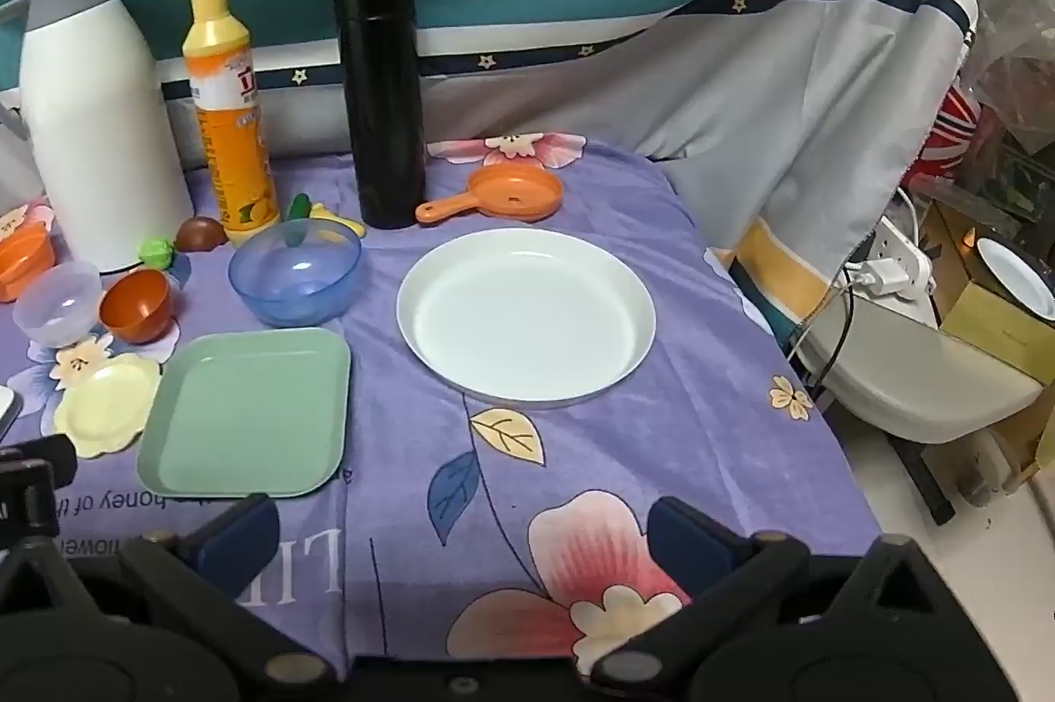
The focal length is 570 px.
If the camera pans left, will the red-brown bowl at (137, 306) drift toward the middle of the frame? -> Yes
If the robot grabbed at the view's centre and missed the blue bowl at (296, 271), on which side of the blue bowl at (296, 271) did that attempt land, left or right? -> Right
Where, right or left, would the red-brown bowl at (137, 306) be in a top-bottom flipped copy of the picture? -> Left
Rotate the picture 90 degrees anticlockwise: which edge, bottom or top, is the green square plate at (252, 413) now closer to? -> Bottom
